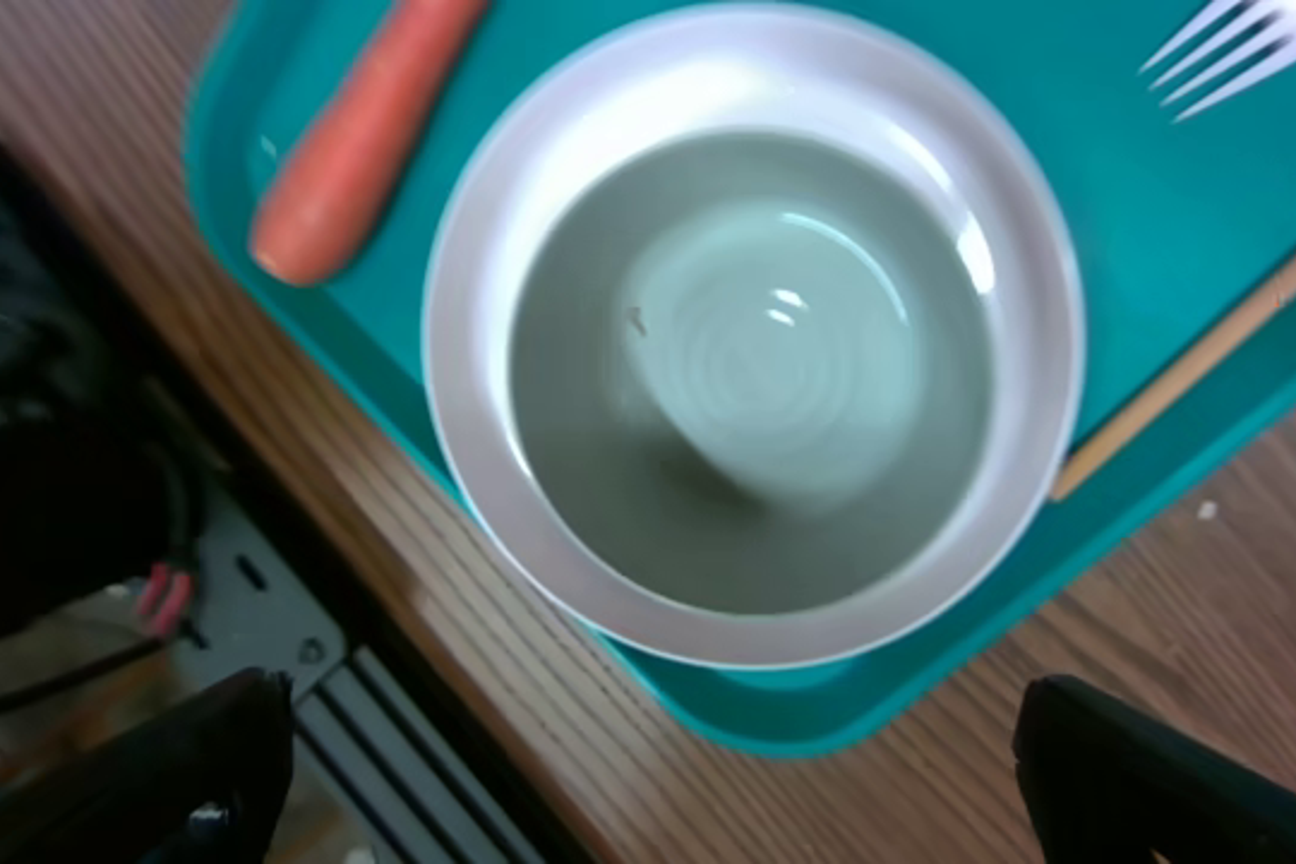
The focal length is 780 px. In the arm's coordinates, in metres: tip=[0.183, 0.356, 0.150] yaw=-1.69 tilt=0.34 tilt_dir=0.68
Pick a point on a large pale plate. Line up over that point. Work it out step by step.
Large pale plate: at (481, 519)
Spot straight below the gripper: (779, 451)
Offset right in the picture ~ -0.092 m
Offset up in the picture ~ -0.024 m
Picture right, in the arm's axes = (cos(yaw), sin(yaw)) = (cos(-1.69), sin(-1.69)) = (-0.119, -0.993)
Picture up, in the arm's axes = (-sin(yaw), cos(yaw)) = (0.993, -0.119)
Move = offset right * picture right + offset up * picture up = -0.092 * (-0.119, -0.993) + (-0.024) * (0.993, -0.119) = (-0.013, 0.094) m
Goal = tip + move = (0.183, 0.356) + (-0.013, 0.094) = (0.170, 0.450) m
Length of the move = sqrt((-0.013)**2 + 0.094**2) = 0.095 m
Already lined up (within 0.02 m)? 0.095 >= 0.02, so no
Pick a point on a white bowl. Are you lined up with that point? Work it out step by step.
White bowl: at (759, 361)
Spot straight below the gripper: (779, 451)
Offset right in the picture ~ -0.007 m
Offset up in the picture ~ 0.027 m
Picture right, in the arm's axes = (cos(yaw), sin(yaw)) = (cos(-1.69), sin(-1.69)) = (-0.119, -0.993)
Picture up, in the arm's axes = (-sin(yaw), cos(yaw)) = (0.993, -0.119)
Move = offset right * picture right + offset up * picture up = -0.007 * (-0.119, -0.993) + 0.027 * (0.993, -0.119) = (0.028, 0.004) m
Goal = tip + move = (0.183, 0.356) + (0.028, 0.004) = (0.211, 0.360) m
Length of the move = sqrt(0.028**2 + 0.004**2) = 0.028 m
Lined up (within 0.02 m)? 0.028 >= 0.02, so no
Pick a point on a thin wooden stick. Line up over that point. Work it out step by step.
Thin wooden stick: at (1237, 313)
Spot straight below the gripper: (779, 451)
Offset right in the picture ~ 0.116 m
Offset up in the picture ~ 0.044 m
Picture right, in the arm's axes = (cos(yaw), sin(yaw)) = (cos(-1.69), sin(-1.69)) = (-0.119, -0.993)
Picture up, in the arm's axes = (-sin(yaw), cos(yaw)) = (0.993, -0.119)
Move = offset right * picture right + offset up * picture up = 0.116 * (-0.119, -0.993) + 0.044 * (0.993, -0.119) = (0.030, -0.120) m
Goal = tip + move = (0.183, 0.356) + (0.030, -0.120) = (0.213, 0.236) m
Length of the move = sqrt(0.030**2 + (-0.120)**2) = 0.124 m
Already lined up (within 0.02 m)? 0.124 >= 0.02, so no
